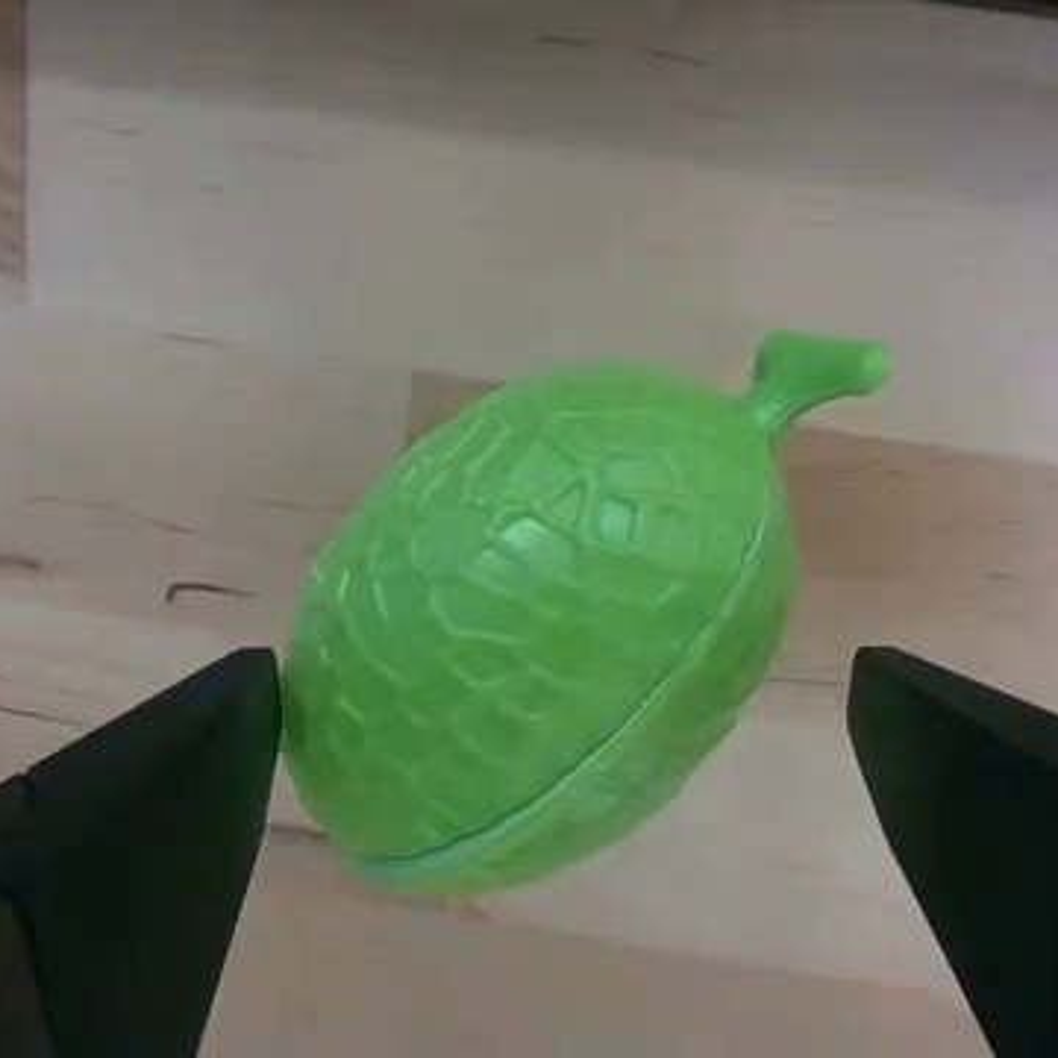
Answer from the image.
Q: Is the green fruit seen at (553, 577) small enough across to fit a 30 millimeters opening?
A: no
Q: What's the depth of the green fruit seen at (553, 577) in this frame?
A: It's roughly 9.2 centimeters from the lens.
